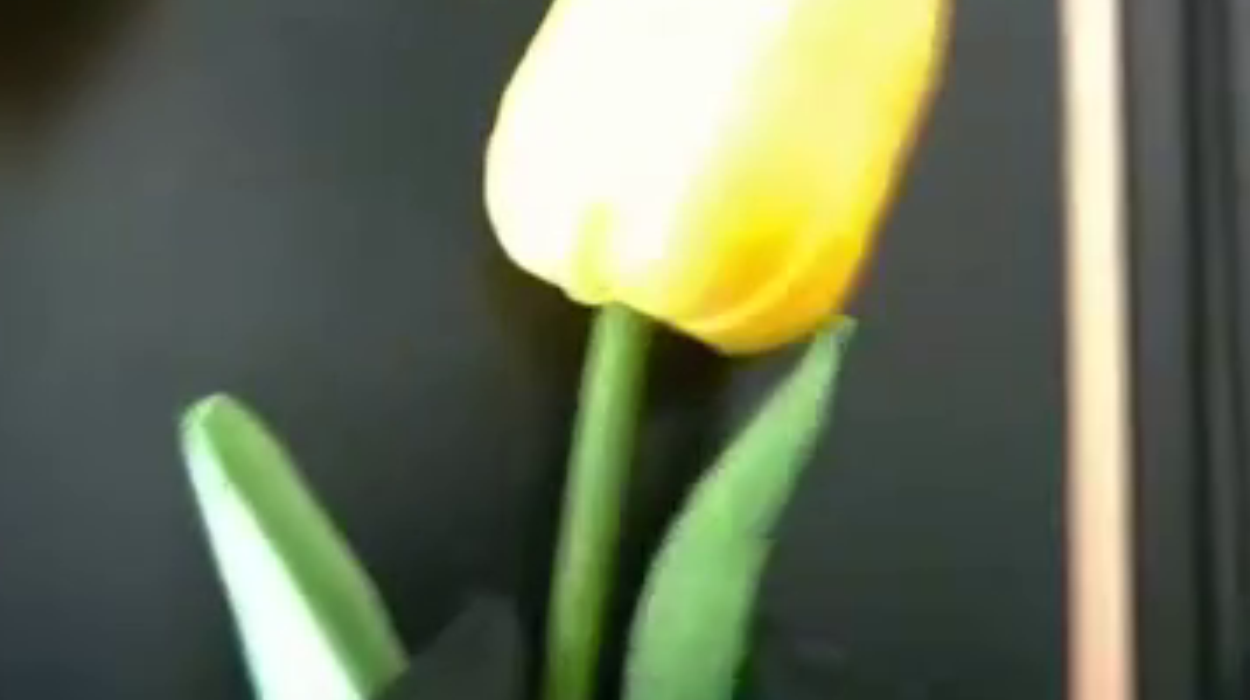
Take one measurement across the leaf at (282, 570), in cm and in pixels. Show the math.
Physical size ≈ 1.1 cm
Edges: (225, 588), (353, 550)
Size in the image = √((353 - 225)² + (588 - 550)²) = 134 px
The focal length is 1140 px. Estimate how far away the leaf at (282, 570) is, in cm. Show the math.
Depth = focal length · physical size / size in the image = 1140 · 1.1 / 134 = 9.4 cm
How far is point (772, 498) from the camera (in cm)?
9.9
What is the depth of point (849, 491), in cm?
11.2
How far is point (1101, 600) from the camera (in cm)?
11.4
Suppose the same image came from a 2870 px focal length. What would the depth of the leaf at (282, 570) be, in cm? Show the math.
Depth = focal length · physical size / size in the image = 2870 · 1.1 / 134 = 23.6 cm
